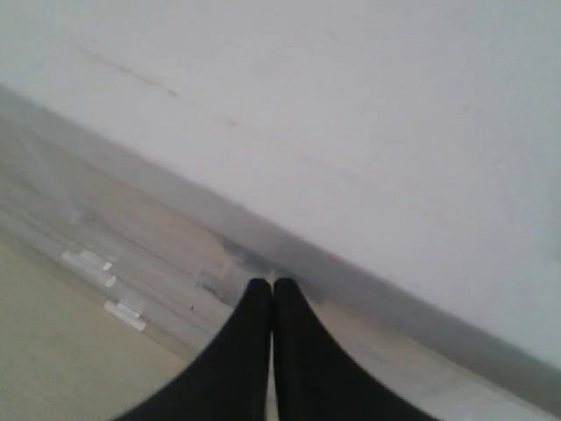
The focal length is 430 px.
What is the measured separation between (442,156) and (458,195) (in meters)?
0.010

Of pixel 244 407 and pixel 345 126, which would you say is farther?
pixel 345 126

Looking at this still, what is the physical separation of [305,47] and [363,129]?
3.1cm

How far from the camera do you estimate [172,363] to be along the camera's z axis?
29.7cm

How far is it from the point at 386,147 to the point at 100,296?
28.6 cm

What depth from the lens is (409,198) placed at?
0.288ft

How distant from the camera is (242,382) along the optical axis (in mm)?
69

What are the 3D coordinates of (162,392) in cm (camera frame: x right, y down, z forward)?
(-1.8, 3.0, 6.6)

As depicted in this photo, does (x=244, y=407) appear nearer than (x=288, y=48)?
Yes

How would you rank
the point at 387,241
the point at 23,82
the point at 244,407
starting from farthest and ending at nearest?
1. the point at 23,82
2. the point at 387,241
3. the point at 244,407

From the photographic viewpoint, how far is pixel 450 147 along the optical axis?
9.6cm

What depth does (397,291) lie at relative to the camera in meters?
0.078

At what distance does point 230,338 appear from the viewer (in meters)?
0.084

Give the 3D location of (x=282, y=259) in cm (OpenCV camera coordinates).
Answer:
(0.1, 1.4, 9.2)

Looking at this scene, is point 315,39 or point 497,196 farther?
point 315,39

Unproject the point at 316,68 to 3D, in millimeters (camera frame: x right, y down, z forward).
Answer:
(9, -31, 110)

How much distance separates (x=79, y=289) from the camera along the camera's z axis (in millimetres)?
323

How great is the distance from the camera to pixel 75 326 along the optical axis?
1.015ft

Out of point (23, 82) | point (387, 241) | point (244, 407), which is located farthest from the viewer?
point (23, 82)

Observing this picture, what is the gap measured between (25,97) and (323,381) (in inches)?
3.53

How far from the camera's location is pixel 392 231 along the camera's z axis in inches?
3.25

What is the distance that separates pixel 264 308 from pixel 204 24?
7.8 centimetres
